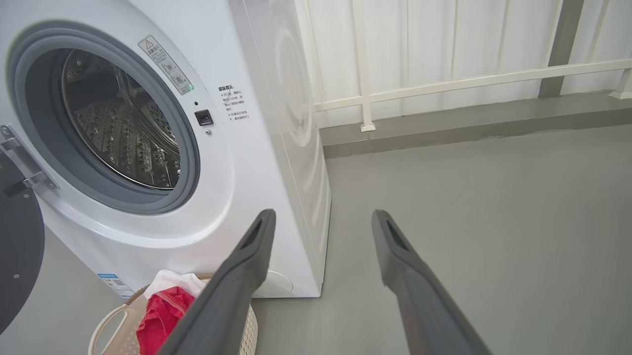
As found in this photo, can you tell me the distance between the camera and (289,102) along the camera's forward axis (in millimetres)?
461

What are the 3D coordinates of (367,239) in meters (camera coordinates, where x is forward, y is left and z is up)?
(0.720, -0.152, -0.127)

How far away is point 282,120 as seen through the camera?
1.340 ft

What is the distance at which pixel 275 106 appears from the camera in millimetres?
378

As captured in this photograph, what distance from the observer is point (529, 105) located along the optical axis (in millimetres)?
1107

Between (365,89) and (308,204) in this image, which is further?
(365,89)

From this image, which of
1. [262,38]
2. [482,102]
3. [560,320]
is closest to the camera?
[262,38]

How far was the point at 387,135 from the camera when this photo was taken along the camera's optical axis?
45.04 inches

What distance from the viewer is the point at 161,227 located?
50.6cm

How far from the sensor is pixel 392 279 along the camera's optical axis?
86mm

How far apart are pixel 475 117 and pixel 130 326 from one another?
1.451m

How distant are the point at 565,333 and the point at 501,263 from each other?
175 millimetres

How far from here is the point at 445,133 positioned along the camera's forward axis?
1.087 meters

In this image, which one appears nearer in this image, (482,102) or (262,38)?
(262,38)

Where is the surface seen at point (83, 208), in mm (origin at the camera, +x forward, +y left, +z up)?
(500, 494, -24)

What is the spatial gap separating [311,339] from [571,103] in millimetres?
1476

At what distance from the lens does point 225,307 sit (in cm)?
6.5

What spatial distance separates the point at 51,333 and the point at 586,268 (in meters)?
1.388

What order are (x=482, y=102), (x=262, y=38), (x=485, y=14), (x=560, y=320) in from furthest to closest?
(x=482, y=102) > (x=485, y=14) > (x=560, y=320) > (x=262, y=38)

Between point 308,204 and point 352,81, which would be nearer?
point 308,204

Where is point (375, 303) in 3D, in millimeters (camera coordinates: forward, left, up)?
(550, -136, -244)

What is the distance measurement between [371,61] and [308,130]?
2.433 feet

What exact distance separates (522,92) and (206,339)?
1606 mm
